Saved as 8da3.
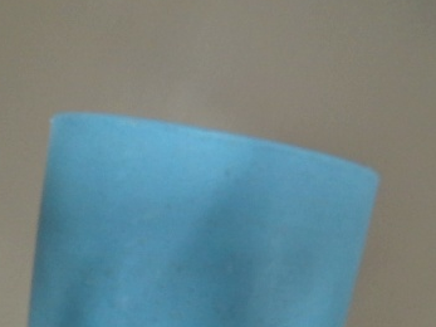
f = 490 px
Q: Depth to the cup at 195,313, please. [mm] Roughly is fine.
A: 81
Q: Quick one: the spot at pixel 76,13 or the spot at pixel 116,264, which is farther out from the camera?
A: spot at pixel 76,13
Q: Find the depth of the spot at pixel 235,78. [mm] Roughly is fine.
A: 437
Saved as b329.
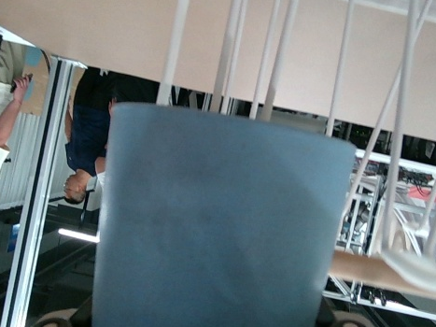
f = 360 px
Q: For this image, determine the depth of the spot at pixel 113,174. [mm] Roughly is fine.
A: 102
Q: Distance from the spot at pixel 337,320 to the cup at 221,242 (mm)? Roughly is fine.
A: 54
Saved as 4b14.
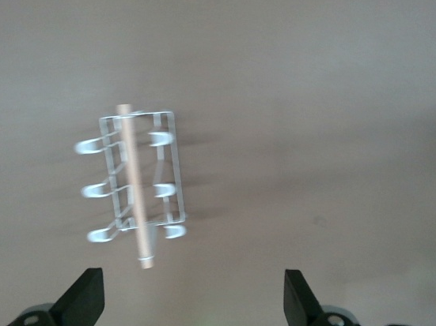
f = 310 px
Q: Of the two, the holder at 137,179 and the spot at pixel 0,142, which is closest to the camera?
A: holder at 137,179
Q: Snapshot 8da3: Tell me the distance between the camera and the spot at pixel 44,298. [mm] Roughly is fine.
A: 90
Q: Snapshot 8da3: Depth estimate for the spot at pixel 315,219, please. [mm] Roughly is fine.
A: 88
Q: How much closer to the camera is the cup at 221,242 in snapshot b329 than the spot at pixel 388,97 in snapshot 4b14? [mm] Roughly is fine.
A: 584
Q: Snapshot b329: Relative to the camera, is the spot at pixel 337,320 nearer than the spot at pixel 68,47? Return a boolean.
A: True
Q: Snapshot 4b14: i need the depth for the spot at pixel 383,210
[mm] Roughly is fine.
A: 714
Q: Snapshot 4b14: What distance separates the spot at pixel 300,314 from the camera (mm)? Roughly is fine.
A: 122
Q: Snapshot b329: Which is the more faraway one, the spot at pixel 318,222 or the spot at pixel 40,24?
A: spot at pixel 40,24
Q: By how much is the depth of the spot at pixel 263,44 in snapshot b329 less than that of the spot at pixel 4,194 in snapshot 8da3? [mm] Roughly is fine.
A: 130
